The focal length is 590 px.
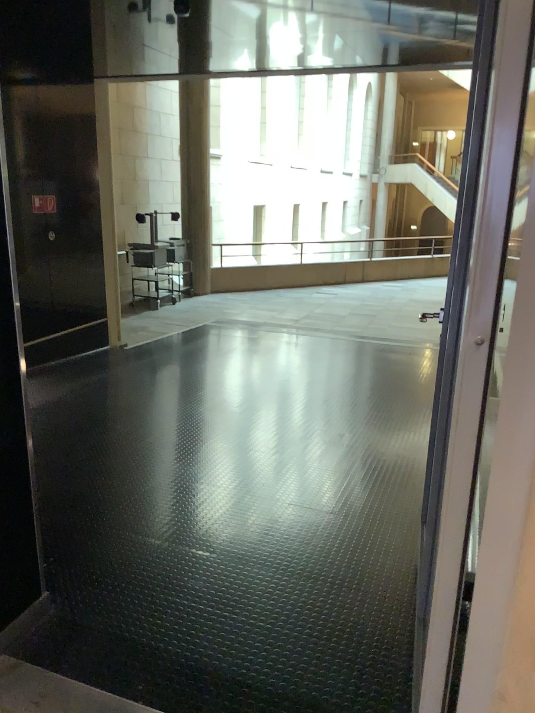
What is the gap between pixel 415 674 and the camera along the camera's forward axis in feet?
4.84

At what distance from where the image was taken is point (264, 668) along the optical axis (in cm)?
198

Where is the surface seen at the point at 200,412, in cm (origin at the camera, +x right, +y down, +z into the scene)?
(-52, 44, 452)

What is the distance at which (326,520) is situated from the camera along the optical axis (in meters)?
3.01

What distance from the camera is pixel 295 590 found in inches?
95.0

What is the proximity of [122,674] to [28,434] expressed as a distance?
0.85 metres

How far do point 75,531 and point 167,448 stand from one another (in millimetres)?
1158

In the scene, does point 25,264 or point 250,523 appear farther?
point 250,523

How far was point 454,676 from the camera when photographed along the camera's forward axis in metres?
1.36

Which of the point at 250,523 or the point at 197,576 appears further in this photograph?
the point at 250,523

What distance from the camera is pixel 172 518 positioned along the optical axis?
2.95m

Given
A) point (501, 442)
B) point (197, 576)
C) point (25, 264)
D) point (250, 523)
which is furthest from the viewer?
point (250, 523)

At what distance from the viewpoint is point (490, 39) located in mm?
1563

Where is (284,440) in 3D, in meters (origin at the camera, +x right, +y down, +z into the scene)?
(0.11, 0.59, 4.05)

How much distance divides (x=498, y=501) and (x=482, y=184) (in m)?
0.76

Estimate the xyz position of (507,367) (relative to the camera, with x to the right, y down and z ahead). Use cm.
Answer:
(43, 2, 106)

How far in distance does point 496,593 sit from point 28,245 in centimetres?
169

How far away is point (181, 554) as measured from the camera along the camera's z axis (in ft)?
8.63

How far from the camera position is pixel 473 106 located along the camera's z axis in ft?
5.49

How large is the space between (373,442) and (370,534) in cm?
120

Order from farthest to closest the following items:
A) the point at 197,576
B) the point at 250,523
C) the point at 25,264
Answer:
1. the point at 250,523
2. the point at 197,576
3. the point at 25,264

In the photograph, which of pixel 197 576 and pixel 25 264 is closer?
pixel 25 264

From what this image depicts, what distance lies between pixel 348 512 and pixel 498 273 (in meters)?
2.24
